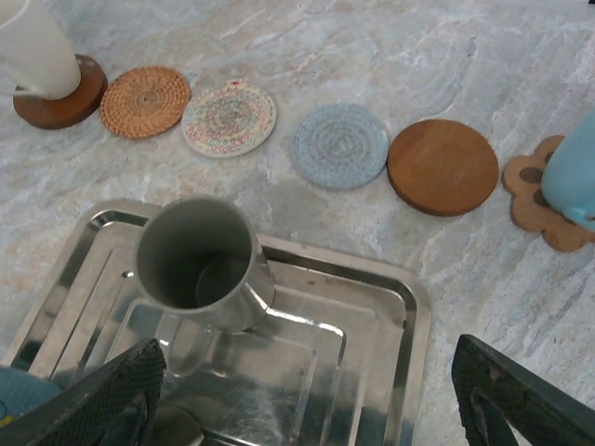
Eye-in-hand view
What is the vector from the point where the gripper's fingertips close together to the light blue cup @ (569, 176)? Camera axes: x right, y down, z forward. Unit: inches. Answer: [8.7, -2.9, 8.1]
